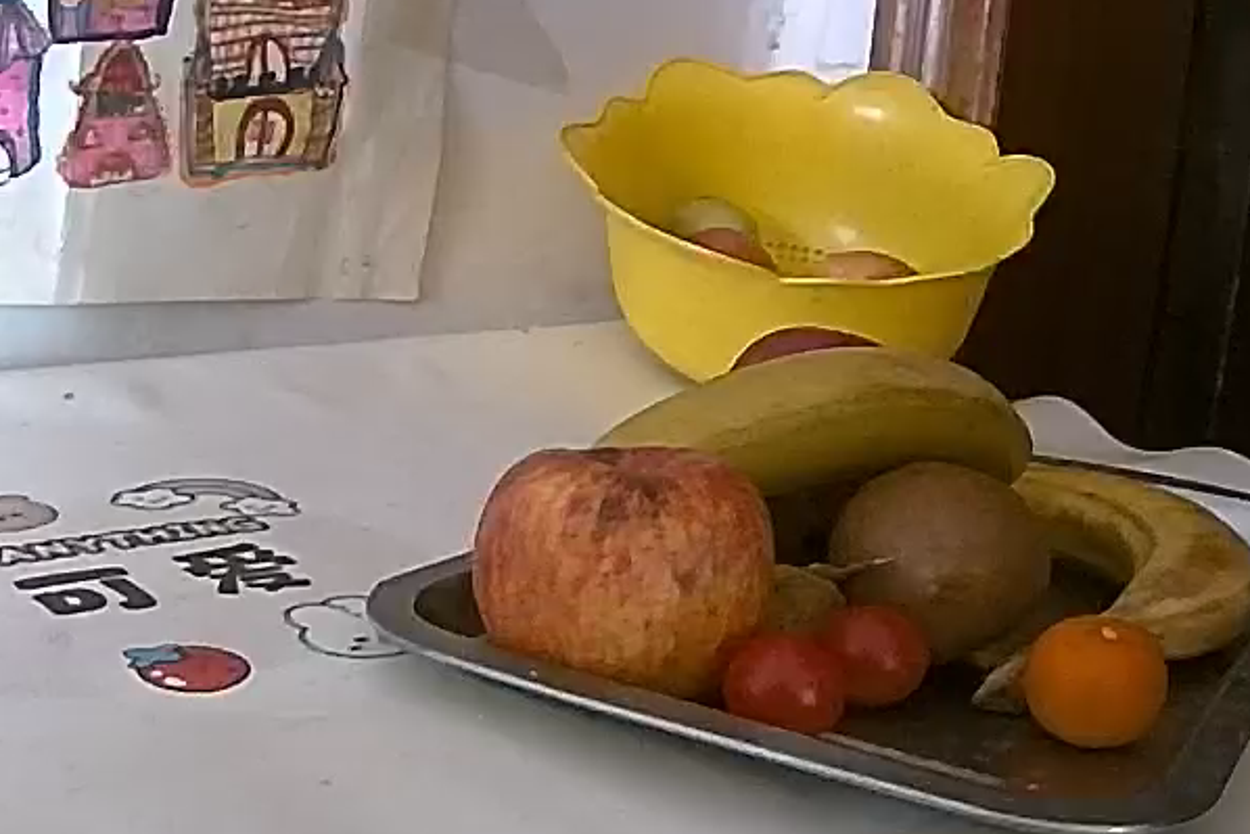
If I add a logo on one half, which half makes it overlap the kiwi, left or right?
Right.
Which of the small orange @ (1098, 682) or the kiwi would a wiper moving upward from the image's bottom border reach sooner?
The small orange.
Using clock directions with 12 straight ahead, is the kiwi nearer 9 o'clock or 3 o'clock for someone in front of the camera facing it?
9 o'clock.
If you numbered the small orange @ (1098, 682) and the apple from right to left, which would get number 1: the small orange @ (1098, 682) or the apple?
The small orange.
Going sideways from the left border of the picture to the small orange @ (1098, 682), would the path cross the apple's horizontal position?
Yes.
